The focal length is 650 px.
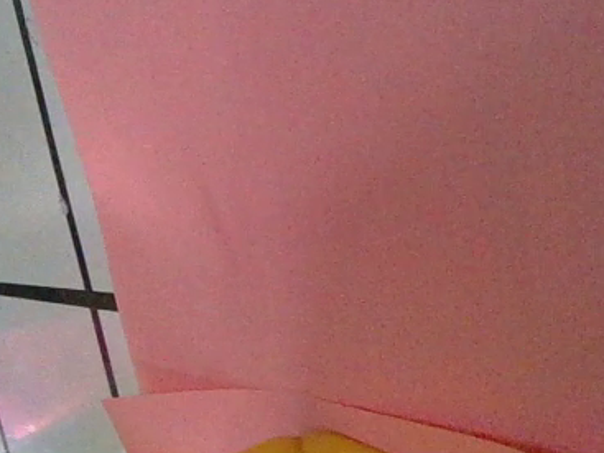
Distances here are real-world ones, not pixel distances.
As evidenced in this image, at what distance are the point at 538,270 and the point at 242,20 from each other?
0.157ft

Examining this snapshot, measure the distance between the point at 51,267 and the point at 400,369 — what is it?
0.332 ft

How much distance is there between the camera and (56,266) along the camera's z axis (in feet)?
0.48

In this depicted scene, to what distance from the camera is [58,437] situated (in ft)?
0.58

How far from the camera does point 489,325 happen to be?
0.07m

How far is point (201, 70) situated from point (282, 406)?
5.0 cm

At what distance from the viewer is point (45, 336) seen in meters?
0.17

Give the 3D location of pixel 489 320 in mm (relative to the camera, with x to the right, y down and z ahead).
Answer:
(19, 10, 68)

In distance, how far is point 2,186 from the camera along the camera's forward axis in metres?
0.16

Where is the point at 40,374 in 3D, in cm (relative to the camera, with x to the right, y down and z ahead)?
(-7.1, 4.0, 17.5)

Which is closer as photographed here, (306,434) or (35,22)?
(306,434)

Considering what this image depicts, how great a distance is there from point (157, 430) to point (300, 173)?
0.07m

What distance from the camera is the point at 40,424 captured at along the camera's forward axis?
18.6 centimetres

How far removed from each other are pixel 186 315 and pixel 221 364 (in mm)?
11

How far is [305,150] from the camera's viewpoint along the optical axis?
0.08 meters

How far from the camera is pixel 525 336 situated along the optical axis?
6.5 centimetres

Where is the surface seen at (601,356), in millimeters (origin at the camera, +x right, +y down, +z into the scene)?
(27, 12, 60)

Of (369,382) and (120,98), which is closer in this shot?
(369,382)

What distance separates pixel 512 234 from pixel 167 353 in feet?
0.24

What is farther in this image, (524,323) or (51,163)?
(51,163)

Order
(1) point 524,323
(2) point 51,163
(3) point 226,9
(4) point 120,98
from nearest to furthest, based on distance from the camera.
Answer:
1. (1) point 524,323
2. (3) point 226,9
3. (4) point 120,98
4. (2) point 51,163

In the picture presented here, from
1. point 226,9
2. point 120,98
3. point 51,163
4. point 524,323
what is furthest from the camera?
point 51,163

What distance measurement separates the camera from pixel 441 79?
2.55 inches
